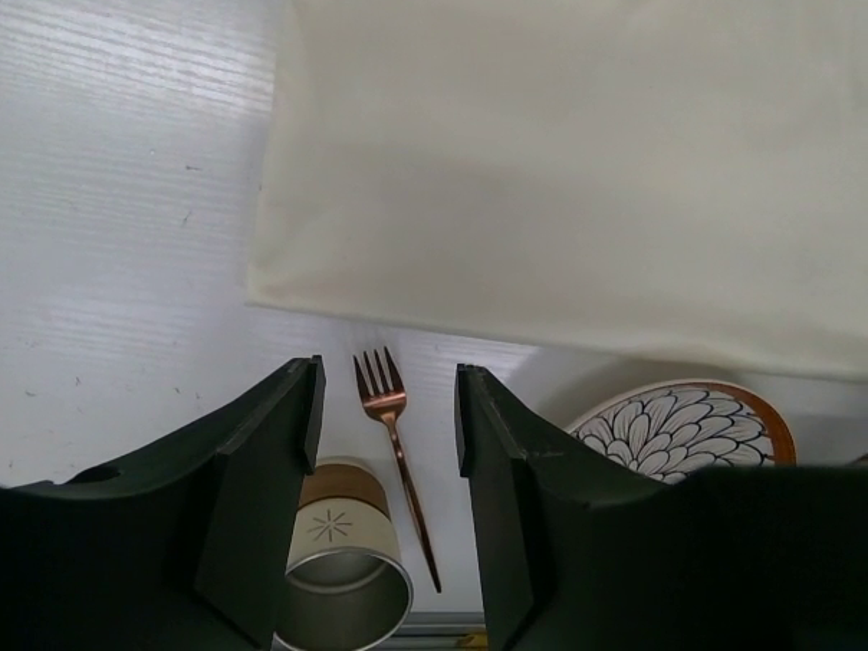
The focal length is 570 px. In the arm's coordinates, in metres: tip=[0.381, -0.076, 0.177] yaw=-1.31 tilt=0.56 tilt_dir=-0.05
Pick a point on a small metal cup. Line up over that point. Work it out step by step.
Small metal cup: pixel (348, 594)
Going straight down, the gripper lands at: (341, 240)
Error right in the image ~ -0.006 m
Error up in the image ~ -0.209 m
Image right, in the arm's axes = (cos(yaw), sin(yaw)) = (cos(-1.31), sin(-1.31)) = (0.258, -0.966)
Image up, in the arm's axes = (-sin(yaw), cos(yaw)) = (0.966, 0.258)
Move = error right * image right + error up * image up = -0.006 * (0.258, -0.966) + (-0.209) * (0.966, 0.258) = (-0.203, -0.048) m
Goal = tip + move = (0.381, -0.076) + (-0.203, -0.048) = (0.178, -0.124) m
Distance to move = sqrt((-0.203)**2 + (-0.048)**2) = 0.209 m
Lined up already (within 0.02 m)? 0.209 >= 0.02, so no
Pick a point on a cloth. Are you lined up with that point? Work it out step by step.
Cloth: pixel (607, 155)
Going straight down, the gripper lands at: (341, 240)
Error right in the image ~ 0.141 m
Error up in the image ~ 0.042 m
Image right, in the arm's axes = (cos(yaw), sin(yaw)) = (cos(-1.31), sin(-1.31)) = (0.258, -0.966)
Image up, in the arm's axes = (-sin(yaw), cos(yaw)) = (0.966, 0.258)
Move = error right * image right + error up * image up = 0.141 * (0.258, -0.966) + 0.042 * (0.966, 0.258) = (0.077, -0.125) m
Goal = tip + move = (0.381, -0.076) + (0.077, -0.125) = (0.458, -0.201) m
Distance to move = sqrt(0.077**2 + (-0.125)**2) = 0.147 m
Lined up (within 0.02 m)? 0.147 >= 0.02, so no
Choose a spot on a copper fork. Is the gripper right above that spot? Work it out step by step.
Copper fork: pixel (384, 405)
Going straight down, the gripper lands at: (341, 240)
Error right in the image ~ 0.021 m
Error up in the image ~ -0.102 m
Image right, in the arm's axes = (cos(yaw), sin(yaw)) = (cos(-1.31), sin(-1.31)) = (0.258, -0.966)
Image up, in the arm's axes = (-sin(yaw), cos(yaw)) = (0.966, 0.258)
Move = error right * image right + error up * image up = 0.021 * (0.258, -0.966) + (-0.102) * (0.966, 0.258) = (-0.093, -0.047) m
Goal = tip + move = (0.381, -0.076) + (-0.093, -0.047) = (0.288, -0.123) m
Distance to move = sqrt((-0.093)**2 + (-0.047)**2) = 0.104 m
Lined up (within 0.02 m)? 0.104 >= 0.02, so no
